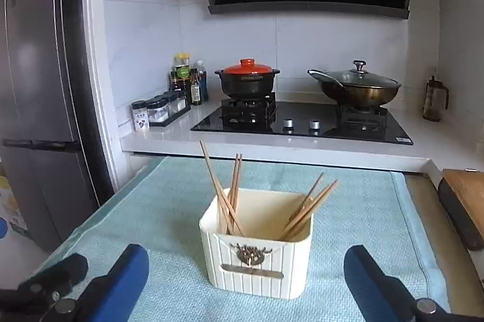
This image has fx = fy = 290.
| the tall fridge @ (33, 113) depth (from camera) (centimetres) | 98 |
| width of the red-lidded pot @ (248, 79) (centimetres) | 20 |
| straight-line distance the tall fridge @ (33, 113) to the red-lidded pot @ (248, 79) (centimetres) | 94 |
